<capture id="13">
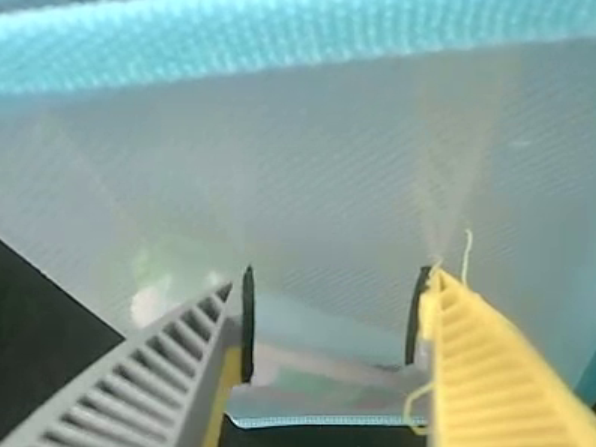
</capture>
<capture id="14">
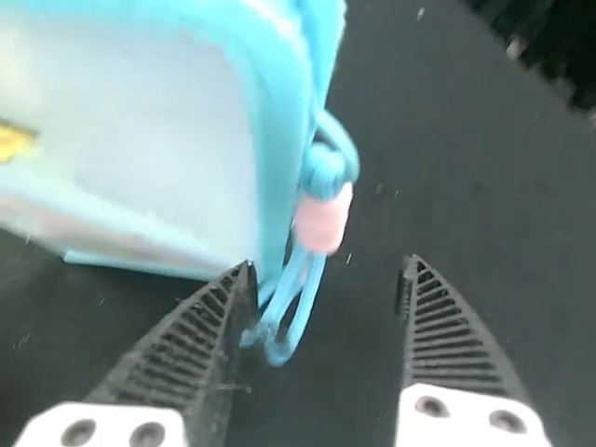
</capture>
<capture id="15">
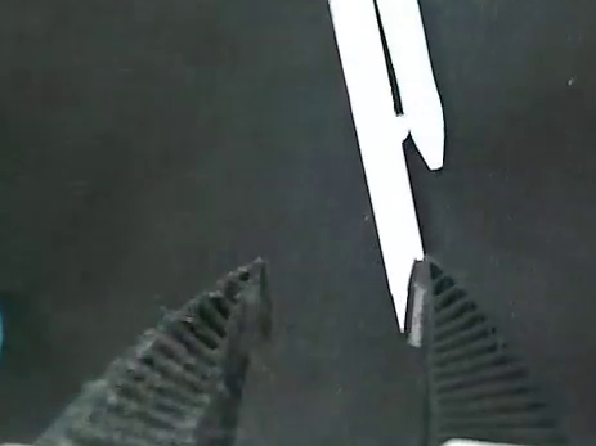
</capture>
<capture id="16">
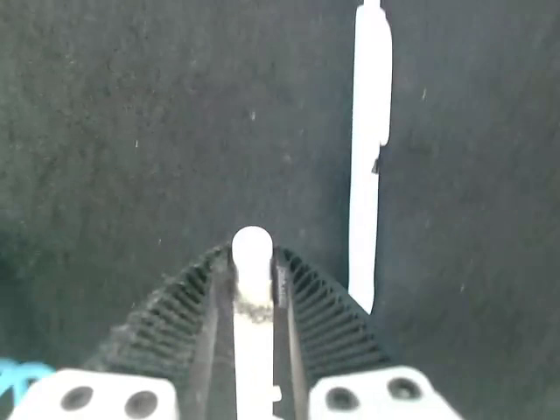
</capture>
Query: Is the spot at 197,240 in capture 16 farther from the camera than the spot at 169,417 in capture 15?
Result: yes
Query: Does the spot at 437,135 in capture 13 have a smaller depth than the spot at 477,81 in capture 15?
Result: yes
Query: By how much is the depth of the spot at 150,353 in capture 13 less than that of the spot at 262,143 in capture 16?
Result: 33 mm
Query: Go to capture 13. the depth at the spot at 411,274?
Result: approximately 174 mm
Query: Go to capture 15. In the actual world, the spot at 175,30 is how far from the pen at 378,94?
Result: approximately 64 mm
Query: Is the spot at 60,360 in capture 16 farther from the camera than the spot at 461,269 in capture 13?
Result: yes
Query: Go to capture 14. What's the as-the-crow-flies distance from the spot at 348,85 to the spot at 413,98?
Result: approximately 58 mm
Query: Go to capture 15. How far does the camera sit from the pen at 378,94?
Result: approximately 178 mm
